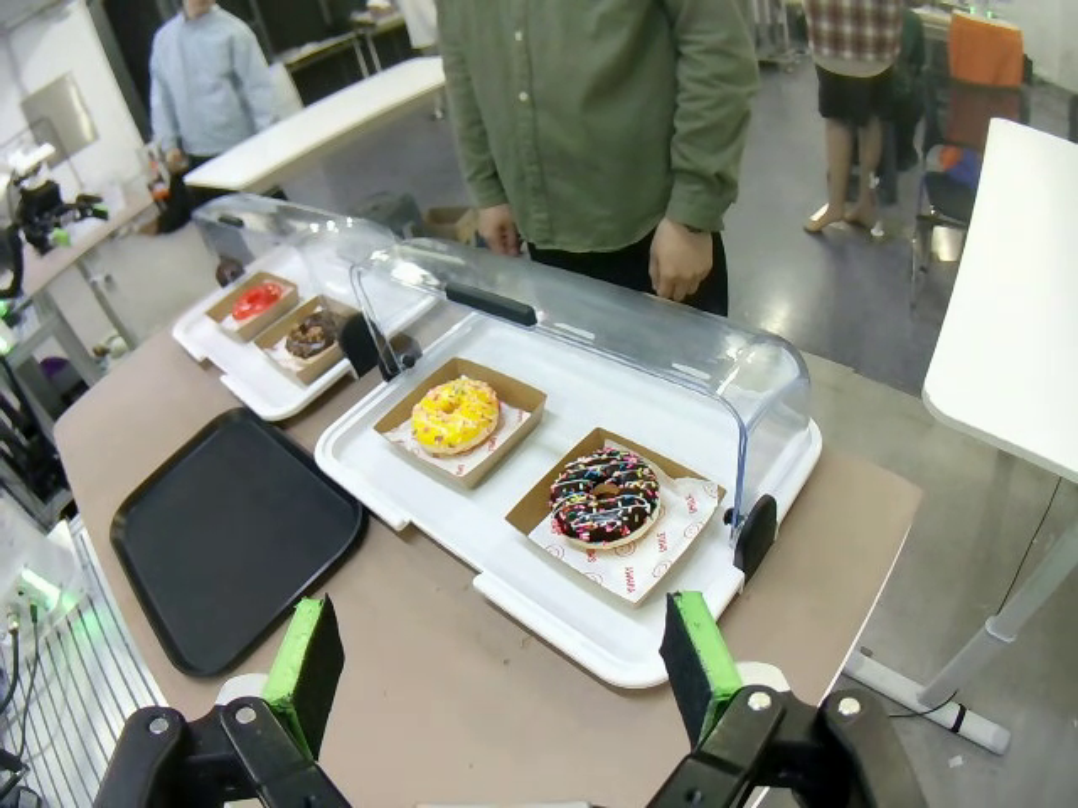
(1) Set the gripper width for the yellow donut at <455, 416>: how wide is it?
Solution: Around 9.3 cm.
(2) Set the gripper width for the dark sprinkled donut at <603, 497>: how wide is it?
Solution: Around 9.1 cm.
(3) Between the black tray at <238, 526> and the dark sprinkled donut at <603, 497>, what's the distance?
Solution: Around 40.8 cm.
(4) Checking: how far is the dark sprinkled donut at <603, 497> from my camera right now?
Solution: Around 50.2 cm.
